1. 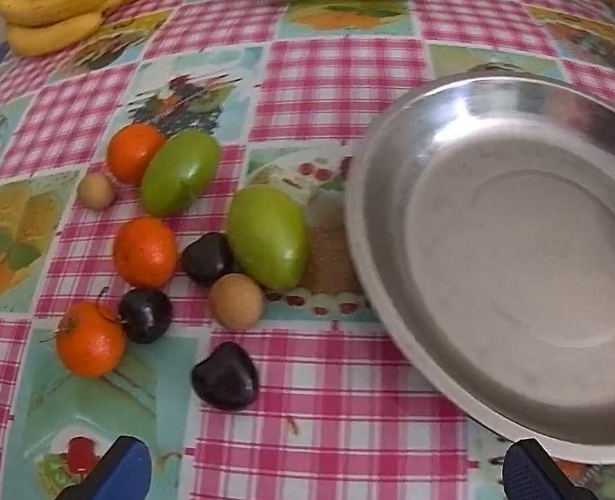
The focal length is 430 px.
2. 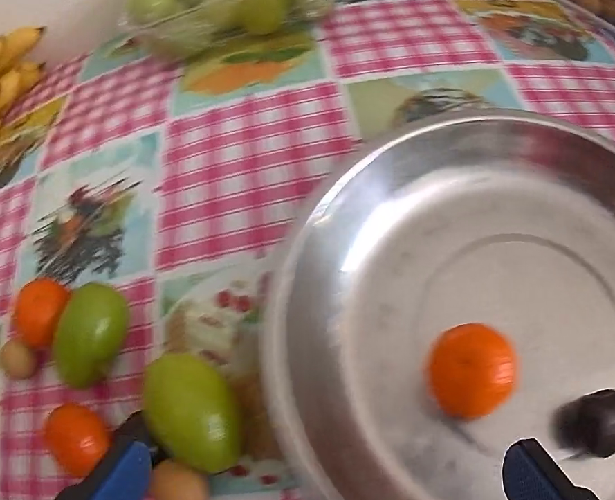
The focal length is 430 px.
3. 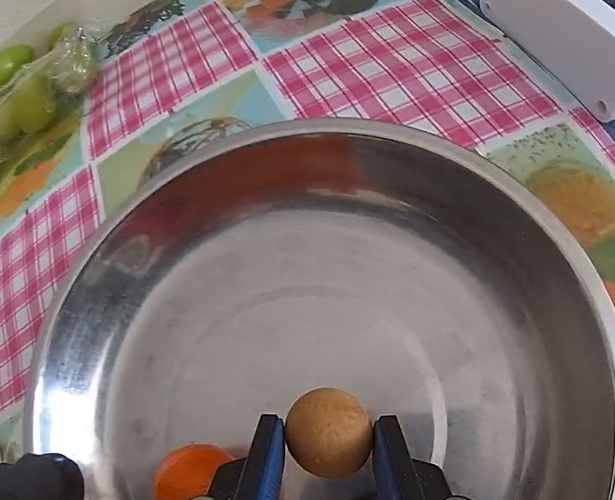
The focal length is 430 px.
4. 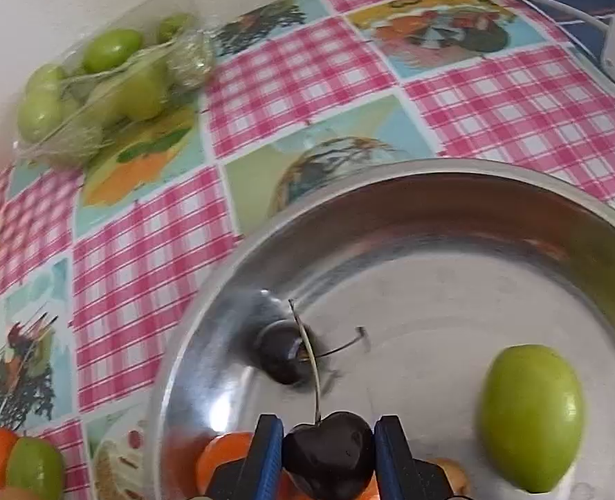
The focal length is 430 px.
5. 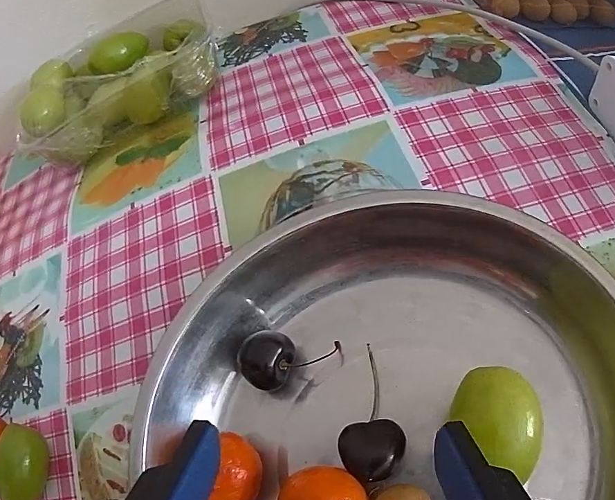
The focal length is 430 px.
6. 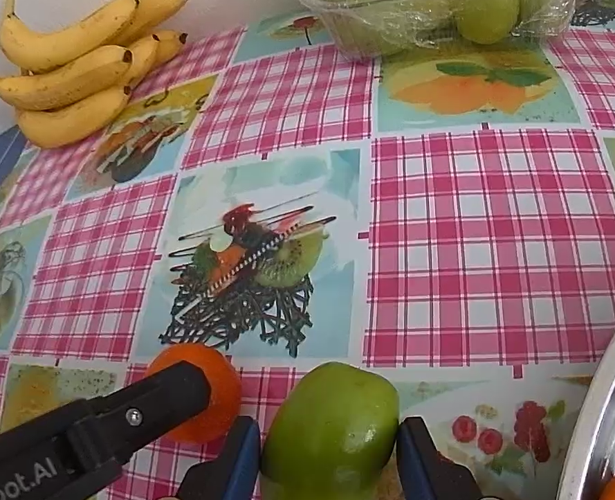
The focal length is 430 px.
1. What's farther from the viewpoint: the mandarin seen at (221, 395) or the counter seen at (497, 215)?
The counter is the farther one.
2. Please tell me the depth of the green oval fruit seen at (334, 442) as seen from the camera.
Roughly 100 mm from the viewpoint.
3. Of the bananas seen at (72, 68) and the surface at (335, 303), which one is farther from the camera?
It would be the bananas seen at (72, 68).
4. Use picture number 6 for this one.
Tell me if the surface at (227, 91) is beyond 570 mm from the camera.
no
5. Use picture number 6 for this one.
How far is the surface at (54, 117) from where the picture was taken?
Maybe 348 mm.
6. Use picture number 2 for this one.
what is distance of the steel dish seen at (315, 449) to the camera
141 mm.
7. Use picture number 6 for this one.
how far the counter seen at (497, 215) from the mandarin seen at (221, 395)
approx 139 mm
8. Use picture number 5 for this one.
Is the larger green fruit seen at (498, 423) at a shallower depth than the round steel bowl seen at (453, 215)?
yes
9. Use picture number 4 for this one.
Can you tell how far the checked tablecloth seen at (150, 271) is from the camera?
238 mm from the camera.
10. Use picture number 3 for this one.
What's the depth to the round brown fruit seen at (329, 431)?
Approximately 108 mm.
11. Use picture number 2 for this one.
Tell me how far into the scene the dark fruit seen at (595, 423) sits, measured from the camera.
I'd estimate 130 mm.
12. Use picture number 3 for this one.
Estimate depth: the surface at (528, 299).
136 mm from the camera.
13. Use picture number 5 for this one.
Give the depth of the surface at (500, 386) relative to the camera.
The depth is 139 mm.
